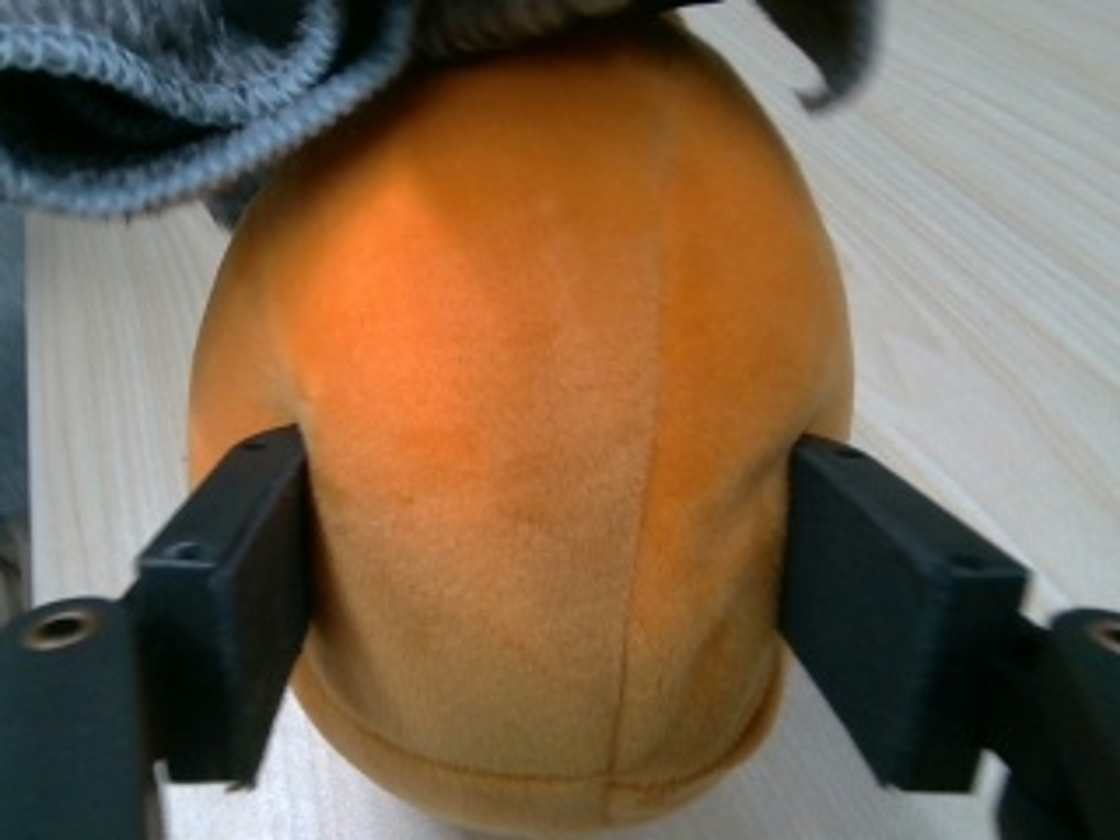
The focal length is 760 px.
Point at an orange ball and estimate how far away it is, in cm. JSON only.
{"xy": [530, 435], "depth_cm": 7.4}
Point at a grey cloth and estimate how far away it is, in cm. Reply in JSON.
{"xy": [127, 89], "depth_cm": 8.0}
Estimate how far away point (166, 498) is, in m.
0.211
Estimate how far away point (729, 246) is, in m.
0.079
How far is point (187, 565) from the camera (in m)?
0.065
